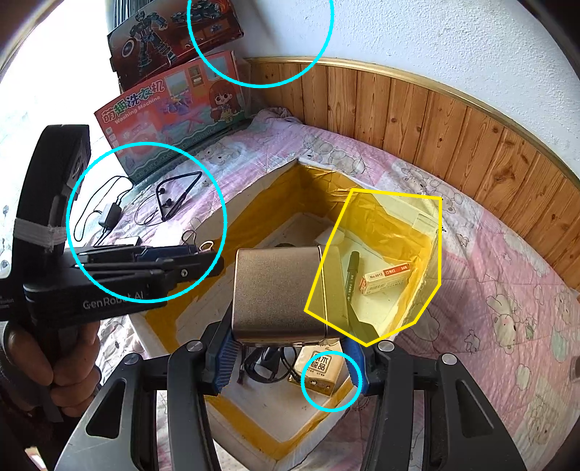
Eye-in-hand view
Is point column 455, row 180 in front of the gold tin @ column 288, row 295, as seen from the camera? No.
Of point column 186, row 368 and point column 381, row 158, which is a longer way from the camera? Point column 381, row 158.
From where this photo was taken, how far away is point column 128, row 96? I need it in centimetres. Approximately 39.0 centimetres.
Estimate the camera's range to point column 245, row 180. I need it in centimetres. Approximately 47.3 centimetres.
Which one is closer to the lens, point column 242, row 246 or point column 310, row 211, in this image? Point column 242, row 246.
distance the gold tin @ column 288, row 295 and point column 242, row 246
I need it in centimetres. Approximately 23.2 centimetres.
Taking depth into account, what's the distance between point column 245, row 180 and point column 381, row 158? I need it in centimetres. Approximately 32.6 centimetres.
